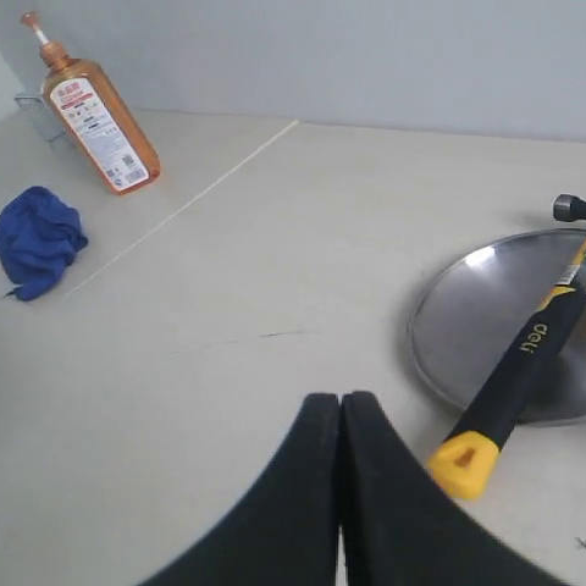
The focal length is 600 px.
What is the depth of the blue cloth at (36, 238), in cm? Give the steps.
Real span ≈ 13.3 cm
Endpoints: (7, 275), (63, 204)
Span in pixels = √((63 − 7)² + (275 − 204)²) = 90 px
Distance = focal length × real span / span in pixels = 600 × 13.3 / 90 = 88.7 cm
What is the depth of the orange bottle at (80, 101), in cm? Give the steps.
Real span ≈ 9.3 cm
Endpoints: (59, 116), (110, 83)
Span in pixels = √((110 − 59)² + (116 − 83)²) = 61 px
Distance = focal length × real span / span in pixels = 600 × 9.3 / 61 = 91.5 cm
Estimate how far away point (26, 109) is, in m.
1.53
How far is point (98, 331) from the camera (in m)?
0.70
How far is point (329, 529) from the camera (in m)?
0.07
